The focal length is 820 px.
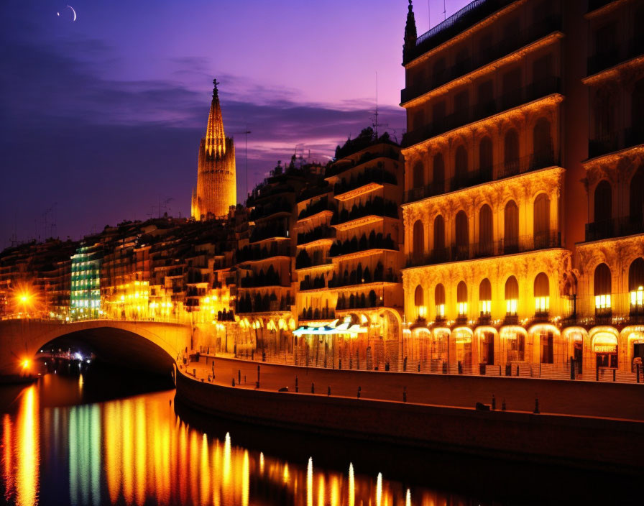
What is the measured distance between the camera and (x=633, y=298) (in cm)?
4194

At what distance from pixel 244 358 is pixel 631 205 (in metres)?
38.1

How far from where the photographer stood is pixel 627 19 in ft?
141

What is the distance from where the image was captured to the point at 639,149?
4175 cm

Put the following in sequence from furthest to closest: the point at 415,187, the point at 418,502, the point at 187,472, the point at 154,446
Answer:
the point at 415,187
the point at 154,446
the point at 187,472
the point at 418,502

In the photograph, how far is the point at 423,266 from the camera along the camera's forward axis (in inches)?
2231

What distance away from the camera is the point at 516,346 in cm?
4916

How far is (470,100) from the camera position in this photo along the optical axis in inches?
2138

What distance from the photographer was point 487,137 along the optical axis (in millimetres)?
52500

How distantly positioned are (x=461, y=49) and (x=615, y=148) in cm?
1618

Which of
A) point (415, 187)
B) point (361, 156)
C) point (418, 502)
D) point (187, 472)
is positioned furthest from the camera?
point (361, 156)

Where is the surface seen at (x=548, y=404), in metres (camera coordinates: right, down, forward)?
(10.29, 6.89, 37.38)

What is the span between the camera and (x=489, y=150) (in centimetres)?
5247

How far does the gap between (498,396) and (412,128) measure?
26314 millimetres

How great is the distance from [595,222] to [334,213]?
34601mm

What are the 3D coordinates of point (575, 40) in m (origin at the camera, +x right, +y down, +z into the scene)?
(14.56, -12.20, 47.16)

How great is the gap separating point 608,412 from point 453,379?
31.4 ft

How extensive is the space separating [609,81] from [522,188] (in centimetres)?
813

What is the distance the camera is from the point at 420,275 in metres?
57.6

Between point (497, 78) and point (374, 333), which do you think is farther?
point (374, 333)

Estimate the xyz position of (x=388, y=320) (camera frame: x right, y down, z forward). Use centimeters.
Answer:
(531, 536, 6550)

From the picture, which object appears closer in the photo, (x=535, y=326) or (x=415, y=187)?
(x=535, y=326)

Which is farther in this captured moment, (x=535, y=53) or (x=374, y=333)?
(x=374, y=333)
